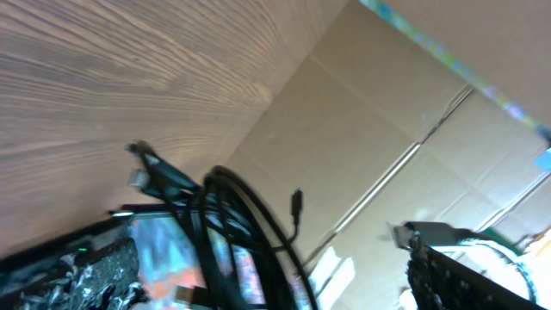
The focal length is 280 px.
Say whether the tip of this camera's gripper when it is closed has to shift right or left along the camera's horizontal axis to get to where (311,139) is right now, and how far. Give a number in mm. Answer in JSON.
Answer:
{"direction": "right", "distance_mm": 114}

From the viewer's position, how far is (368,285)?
91.4cm

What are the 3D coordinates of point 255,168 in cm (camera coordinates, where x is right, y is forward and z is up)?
(-7.3, 96.7, -4.4)

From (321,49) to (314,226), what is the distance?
57.2 centimetres

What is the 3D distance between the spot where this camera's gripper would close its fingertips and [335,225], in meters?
0.870

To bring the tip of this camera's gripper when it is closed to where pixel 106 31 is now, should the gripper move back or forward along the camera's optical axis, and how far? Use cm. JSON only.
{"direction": "forward", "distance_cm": 17.4}

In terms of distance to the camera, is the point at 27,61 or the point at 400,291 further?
the point at 400,291

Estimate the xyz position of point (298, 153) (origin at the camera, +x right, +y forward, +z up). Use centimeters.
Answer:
(7.2, 92.7, 0.6)

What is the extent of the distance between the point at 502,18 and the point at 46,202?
2.641ft

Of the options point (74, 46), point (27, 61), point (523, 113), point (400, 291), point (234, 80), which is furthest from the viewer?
point (400, 291)

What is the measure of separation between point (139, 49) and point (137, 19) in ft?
0.127

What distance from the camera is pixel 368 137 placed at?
2.852 ft

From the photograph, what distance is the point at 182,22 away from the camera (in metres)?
0.344

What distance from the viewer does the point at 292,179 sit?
94.0 centimetres

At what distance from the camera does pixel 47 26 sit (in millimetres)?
224

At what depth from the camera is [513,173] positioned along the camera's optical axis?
789 millimetres

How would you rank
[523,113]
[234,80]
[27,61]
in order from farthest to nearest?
[523,113] → [234,80] → [27,61]

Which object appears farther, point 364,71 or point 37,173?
point 364,71

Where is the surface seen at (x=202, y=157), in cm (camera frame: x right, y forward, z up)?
(-19.7, 74.7, -0.4)

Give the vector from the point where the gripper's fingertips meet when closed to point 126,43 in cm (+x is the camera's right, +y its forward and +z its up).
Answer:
(-16.0, 20.2, 15.4)

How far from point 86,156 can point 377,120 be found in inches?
29.69

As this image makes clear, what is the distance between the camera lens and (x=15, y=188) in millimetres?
309

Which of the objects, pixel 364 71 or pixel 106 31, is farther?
pixel 364 71

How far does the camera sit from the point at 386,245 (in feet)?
2.913

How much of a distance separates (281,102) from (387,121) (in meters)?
0.340

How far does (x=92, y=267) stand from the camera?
0.236 feet

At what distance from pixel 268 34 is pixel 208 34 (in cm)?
18.9
